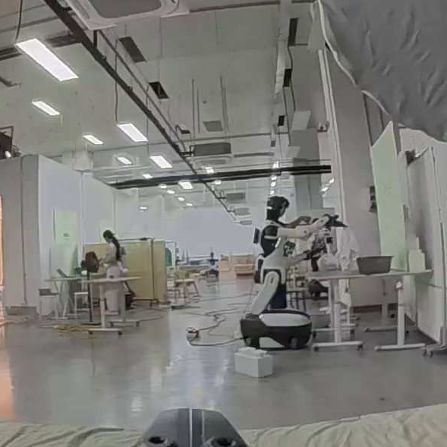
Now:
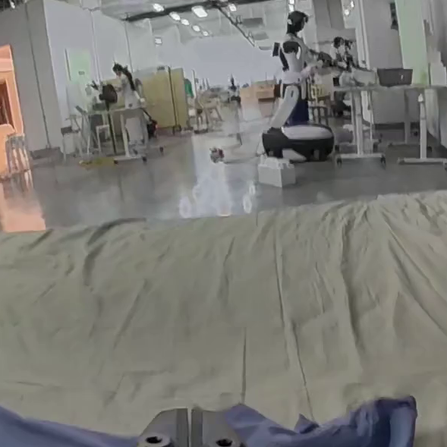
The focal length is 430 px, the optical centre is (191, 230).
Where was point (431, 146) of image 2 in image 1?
[408, 330]
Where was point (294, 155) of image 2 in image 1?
[271, 344]
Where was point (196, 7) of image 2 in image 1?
[183, 180]
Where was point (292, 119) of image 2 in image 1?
[271, 305]
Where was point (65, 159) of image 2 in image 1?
[40, 320]
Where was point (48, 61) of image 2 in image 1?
[35, 219]
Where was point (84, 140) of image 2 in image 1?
[61, 304]
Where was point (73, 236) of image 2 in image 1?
[49, 440]
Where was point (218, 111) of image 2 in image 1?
[196, 286]
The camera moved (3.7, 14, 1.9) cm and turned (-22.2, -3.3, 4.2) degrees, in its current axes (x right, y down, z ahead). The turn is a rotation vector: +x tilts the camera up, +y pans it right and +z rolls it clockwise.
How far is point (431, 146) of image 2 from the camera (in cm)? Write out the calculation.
Match in image 1: (408, 330)
Lens distortion: too large to triangulate
Estimated depth: about 401.3 cm
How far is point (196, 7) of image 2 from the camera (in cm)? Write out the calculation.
Match in image 1: (183, 180)
Lens distortion: too large to triangulate
Estimated depth: about 702.6 cm
